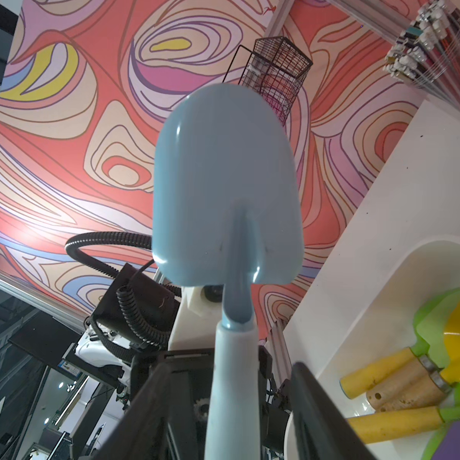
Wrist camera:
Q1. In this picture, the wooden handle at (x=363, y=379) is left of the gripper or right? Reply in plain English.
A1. Right, no doubt.

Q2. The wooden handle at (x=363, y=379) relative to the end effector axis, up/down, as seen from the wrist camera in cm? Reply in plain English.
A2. I'd say 22.4cm down.

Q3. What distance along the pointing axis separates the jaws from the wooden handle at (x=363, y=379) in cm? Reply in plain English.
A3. Around 15.8cm to go.

